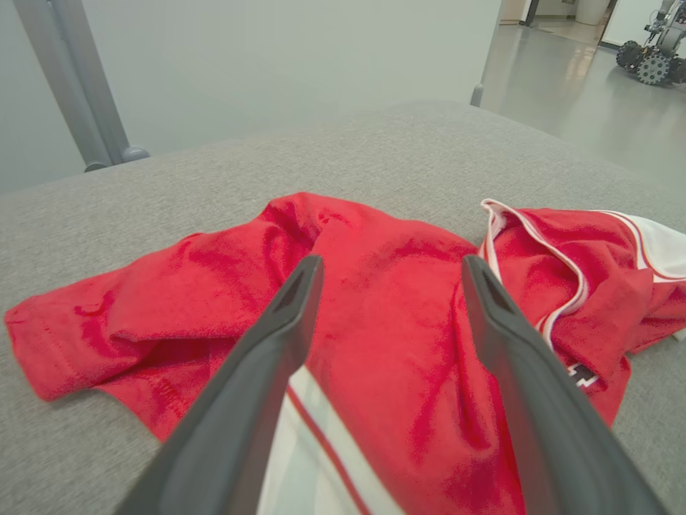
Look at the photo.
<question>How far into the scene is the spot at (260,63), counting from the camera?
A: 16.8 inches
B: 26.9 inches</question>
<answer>B: 26.9 inches</answer>
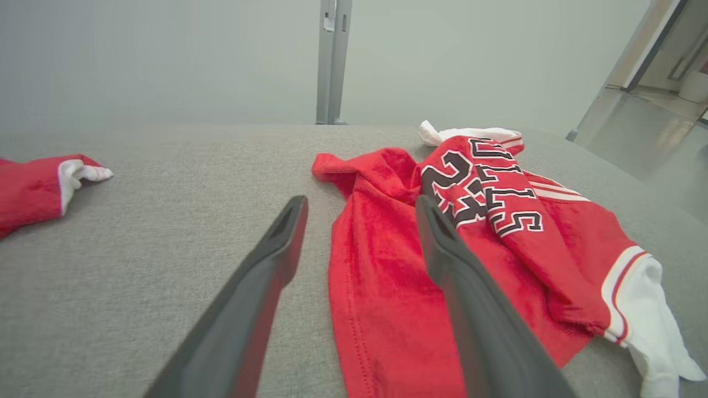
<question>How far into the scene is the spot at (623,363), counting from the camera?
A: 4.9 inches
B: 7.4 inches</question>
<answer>B: 7.4 inches</answer>
